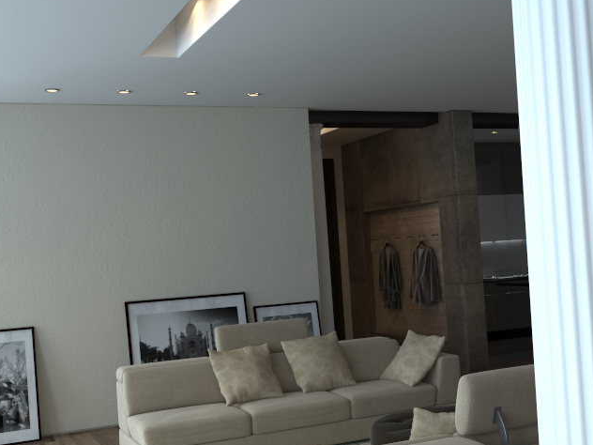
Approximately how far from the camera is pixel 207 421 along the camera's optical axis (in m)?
5.85

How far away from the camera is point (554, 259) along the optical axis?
111 cm

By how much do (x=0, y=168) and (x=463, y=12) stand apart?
14.3ft

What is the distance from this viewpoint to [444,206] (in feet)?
31.5

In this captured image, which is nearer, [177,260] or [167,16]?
[167,16]

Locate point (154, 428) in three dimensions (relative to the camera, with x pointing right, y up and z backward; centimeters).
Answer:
(-97, -140, -571)

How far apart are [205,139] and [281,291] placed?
1.71 metres

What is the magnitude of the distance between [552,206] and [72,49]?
5211 millimetres

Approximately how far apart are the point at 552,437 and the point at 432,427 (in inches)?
100

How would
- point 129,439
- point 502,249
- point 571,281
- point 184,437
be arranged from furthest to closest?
point 502,249, point 129,439, point 184,437, point 571,281

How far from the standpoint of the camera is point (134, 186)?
796 centimetres

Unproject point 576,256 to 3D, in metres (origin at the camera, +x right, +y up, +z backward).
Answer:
(0.37, -0.05, -1.09)

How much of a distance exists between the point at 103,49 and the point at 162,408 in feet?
8.68

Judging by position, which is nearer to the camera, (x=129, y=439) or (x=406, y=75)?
(x=129, y=439)

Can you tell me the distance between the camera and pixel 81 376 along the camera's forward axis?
25.2 ft

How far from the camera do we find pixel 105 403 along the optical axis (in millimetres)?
7755

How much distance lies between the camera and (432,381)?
6669mm

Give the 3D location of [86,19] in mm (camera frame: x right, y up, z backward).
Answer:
(-1273, 1235, -5128)

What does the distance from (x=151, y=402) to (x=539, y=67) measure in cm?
552

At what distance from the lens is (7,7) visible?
483cm

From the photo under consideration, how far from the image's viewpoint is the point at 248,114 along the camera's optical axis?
8446mm

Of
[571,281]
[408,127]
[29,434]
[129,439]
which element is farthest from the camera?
[408,127]

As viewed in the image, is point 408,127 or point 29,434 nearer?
point 29,434
